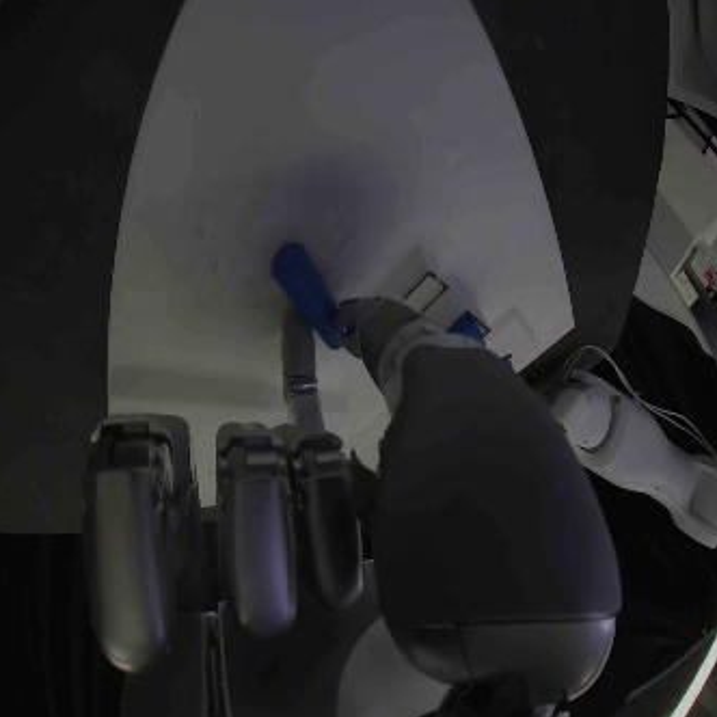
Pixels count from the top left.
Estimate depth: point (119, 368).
~12.0 centimeters
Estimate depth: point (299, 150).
~8.9 centimeters
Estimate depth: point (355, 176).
~10.3 centimeters
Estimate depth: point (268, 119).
~7.9 centimeters
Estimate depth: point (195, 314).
~12.0 centimeters
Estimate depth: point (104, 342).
~10.8 centimeters
